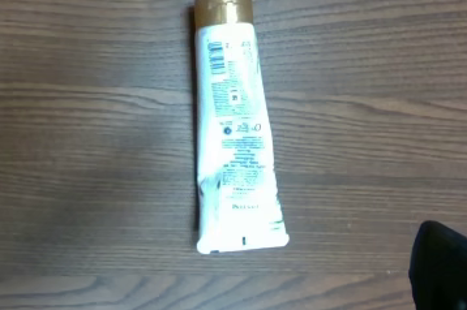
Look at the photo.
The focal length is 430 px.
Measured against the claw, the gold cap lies right.
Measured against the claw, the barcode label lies right.
